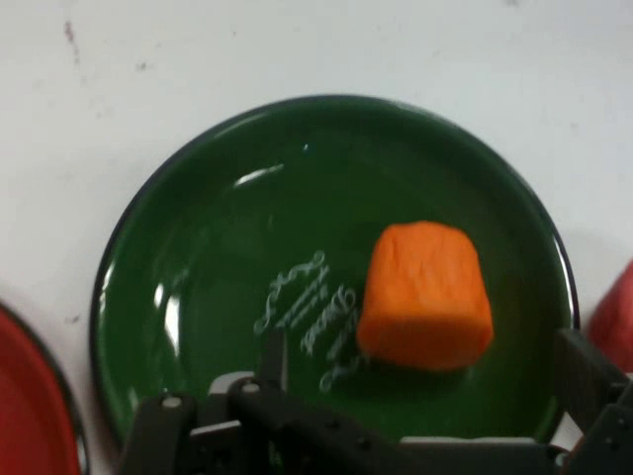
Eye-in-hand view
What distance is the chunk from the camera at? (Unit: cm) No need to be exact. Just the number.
24

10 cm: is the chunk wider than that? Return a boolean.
False

